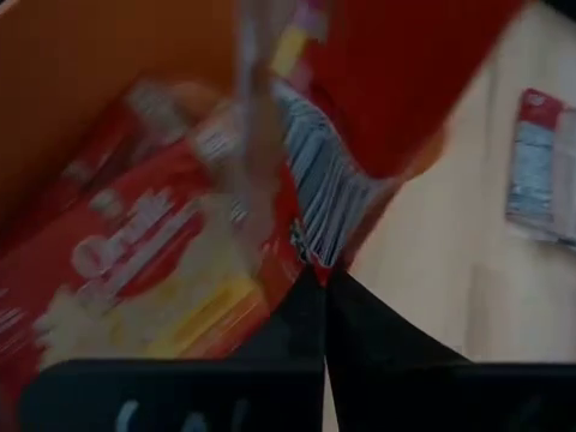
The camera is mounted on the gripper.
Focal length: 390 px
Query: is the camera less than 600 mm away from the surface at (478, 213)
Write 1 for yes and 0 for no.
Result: 1
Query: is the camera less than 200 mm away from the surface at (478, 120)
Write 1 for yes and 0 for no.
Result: 0
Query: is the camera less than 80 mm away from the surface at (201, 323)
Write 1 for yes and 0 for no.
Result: 0
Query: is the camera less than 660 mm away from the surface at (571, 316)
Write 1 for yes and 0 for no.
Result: 1
